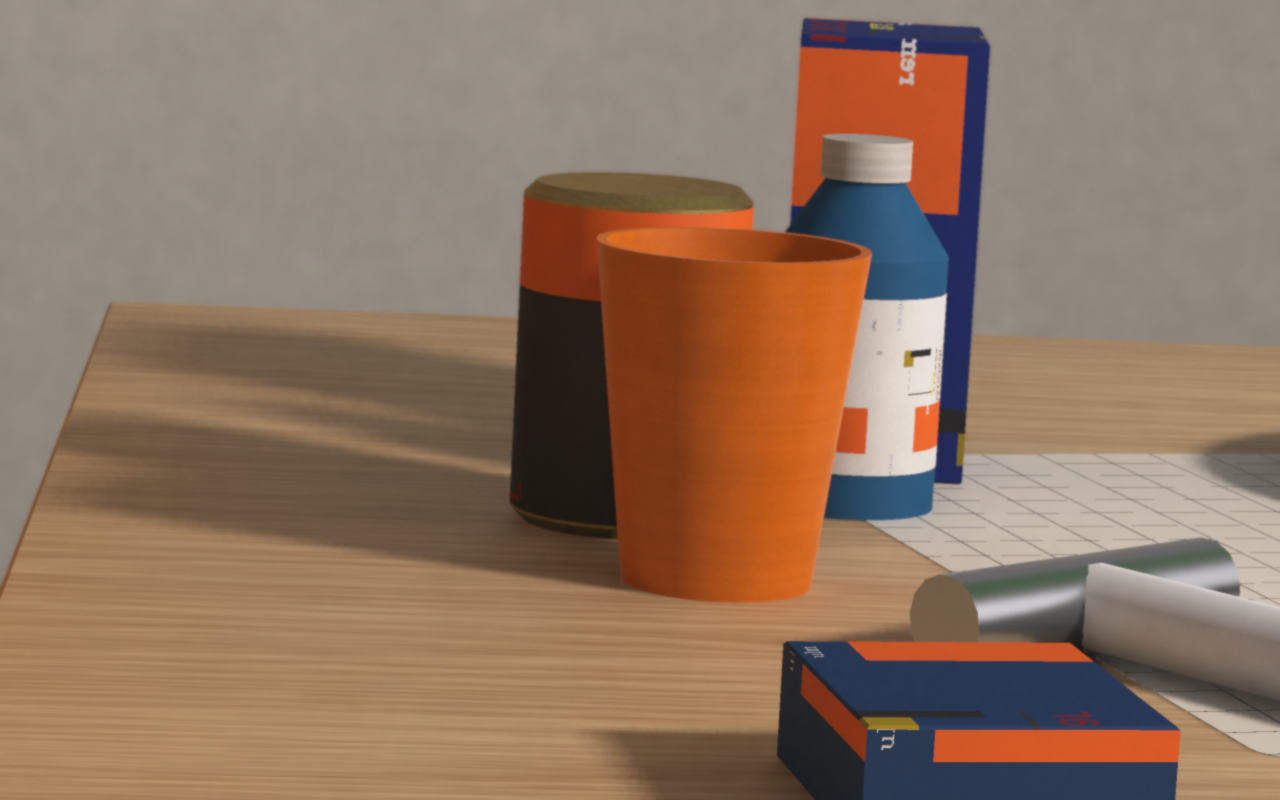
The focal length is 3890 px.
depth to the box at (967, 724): 89.0 centimetres
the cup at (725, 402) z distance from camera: 113.2 centimetres
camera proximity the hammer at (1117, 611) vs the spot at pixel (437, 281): the hammer at (1117, 611)
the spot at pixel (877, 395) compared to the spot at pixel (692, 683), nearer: the spot at pixel (692, 683)
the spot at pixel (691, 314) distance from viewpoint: 112.7 centimetres
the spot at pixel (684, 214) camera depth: 121.5 centimetres
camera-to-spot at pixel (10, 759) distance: 93.3 centimetres
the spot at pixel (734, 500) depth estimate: 114.0 centimetres
